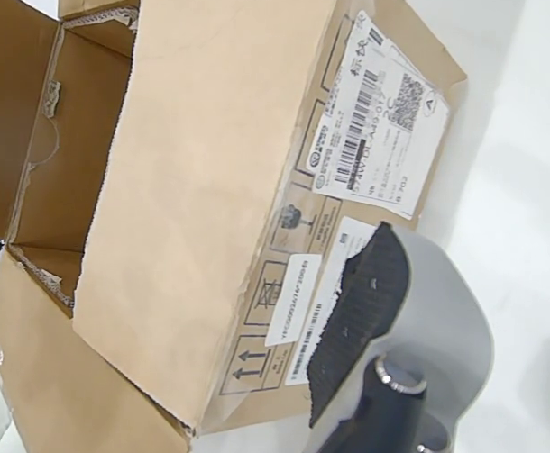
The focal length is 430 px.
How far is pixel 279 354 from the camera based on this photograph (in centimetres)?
23.6

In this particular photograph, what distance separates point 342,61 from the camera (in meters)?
0.20

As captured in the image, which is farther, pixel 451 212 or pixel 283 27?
pixel 451 212

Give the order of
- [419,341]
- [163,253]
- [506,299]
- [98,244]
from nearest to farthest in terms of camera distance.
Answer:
[419,341] → [163,253] → [98,244] → [506,299]

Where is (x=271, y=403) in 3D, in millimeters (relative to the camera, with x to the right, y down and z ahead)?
(-3, 100, 251)

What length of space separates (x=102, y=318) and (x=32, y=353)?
0.11m

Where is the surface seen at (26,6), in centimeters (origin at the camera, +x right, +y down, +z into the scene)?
(-22.1, -20.3, 34.2)

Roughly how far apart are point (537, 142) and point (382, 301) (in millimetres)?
247

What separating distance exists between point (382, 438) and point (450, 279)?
37mm

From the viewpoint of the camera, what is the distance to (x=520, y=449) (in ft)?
0.89

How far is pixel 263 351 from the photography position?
225 millimetres

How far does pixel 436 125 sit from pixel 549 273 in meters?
0.10

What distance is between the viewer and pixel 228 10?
222 millimetres

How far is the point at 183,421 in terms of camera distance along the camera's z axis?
0.678ft

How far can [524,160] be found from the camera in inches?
11.63

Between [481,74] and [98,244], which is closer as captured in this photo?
[98,244]

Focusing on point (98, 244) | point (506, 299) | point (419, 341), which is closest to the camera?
point (419, 341)

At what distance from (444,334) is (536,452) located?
0.24 meters

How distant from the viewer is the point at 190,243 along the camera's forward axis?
0.715 ft

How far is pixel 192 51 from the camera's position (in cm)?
23.3

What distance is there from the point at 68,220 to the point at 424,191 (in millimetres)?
330

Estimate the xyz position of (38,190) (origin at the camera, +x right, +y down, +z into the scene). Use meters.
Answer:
(-0.234, -0.037, 0.385)
